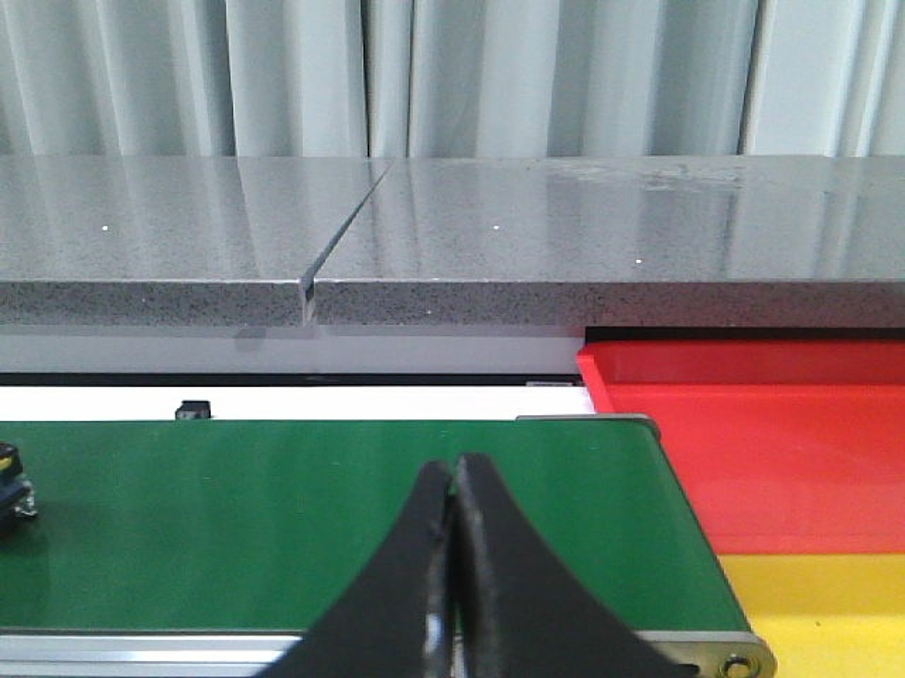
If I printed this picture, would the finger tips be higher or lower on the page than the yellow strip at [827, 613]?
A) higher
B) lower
A)
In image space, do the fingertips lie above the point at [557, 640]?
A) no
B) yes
B)
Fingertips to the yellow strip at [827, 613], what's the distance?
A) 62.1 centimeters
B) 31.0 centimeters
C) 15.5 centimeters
B)
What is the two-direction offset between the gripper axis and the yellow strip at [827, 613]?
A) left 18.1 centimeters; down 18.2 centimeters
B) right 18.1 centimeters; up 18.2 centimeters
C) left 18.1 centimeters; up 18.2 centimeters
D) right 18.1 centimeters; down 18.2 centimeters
D)
